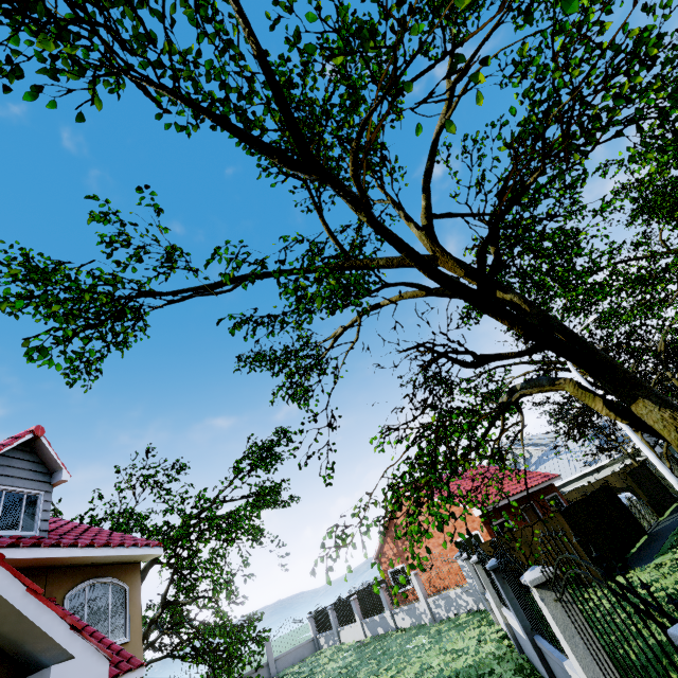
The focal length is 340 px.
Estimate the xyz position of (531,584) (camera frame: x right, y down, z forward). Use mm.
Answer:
(2566, 3272, 4523)

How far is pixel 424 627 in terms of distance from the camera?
17766mm

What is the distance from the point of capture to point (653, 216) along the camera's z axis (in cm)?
1791

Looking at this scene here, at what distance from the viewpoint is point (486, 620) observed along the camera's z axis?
13.7 metres

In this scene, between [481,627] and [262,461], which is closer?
[481,627]

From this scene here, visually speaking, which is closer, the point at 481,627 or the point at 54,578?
the point at 54,578

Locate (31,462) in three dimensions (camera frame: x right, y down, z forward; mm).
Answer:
(-8390, 3365, 9242)

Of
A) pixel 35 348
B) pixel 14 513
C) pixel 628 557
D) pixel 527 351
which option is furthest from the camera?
pixel 628 557

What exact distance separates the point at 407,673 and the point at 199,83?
58.8ft

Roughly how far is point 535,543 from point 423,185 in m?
15.2

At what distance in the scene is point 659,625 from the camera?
7.57 feet

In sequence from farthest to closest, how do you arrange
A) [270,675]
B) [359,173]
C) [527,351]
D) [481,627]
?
1. [270,675]
2. [481,627]
3. [527,351]
4. [359,173]

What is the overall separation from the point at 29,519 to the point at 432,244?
12086 millimetres

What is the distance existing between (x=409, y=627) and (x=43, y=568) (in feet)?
60.9

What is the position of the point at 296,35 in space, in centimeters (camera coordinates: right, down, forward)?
(-79, -560, 625)

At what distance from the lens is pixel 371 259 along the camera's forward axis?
8.27 metres

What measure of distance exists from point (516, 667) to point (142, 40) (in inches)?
575

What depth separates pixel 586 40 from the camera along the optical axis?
451 centimetres

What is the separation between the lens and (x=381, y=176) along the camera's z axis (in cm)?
845

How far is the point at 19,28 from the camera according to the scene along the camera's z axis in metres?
2.80

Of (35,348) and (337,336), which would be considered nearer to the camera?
(35,348)

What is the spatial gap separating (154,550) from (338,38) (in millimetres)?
14534

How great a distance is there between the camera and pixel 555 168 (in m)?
7.14
